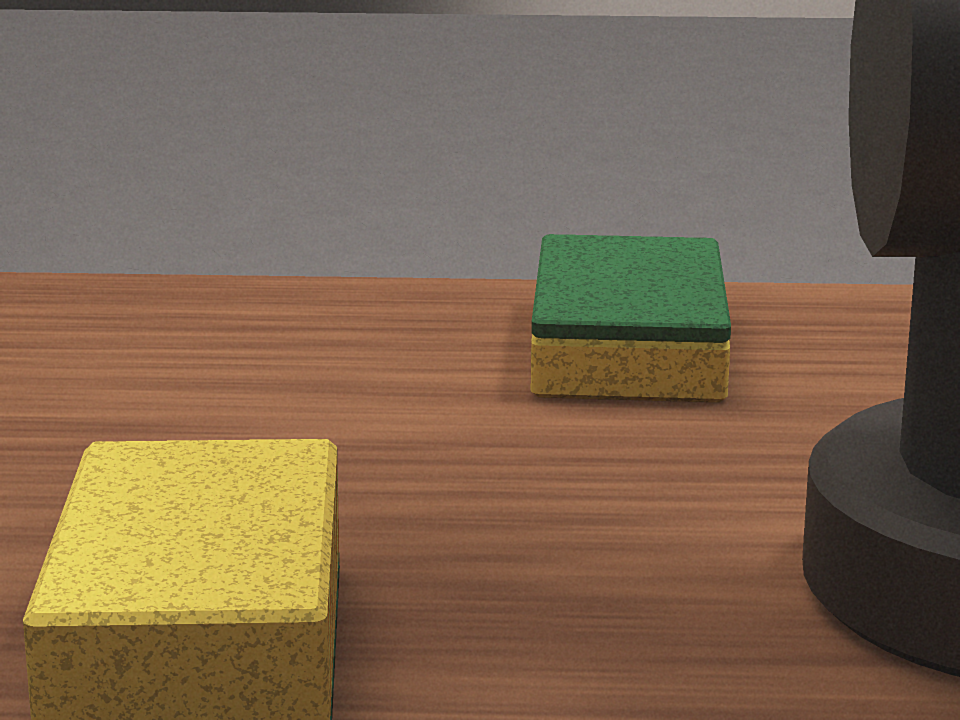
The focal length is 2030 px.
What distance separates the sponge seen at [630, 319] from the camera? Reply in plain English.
It's about 0.62 m away.
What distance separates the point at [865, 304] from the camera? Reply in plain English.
It's about 0.71 m away.
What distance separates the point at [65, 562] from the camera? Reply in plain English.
It's about 0.44 m away.
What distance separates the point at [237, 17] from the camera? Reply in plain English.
It's about 4.88 m away.
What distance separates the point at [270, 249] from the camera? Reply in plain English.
It's about 3.09 m away.
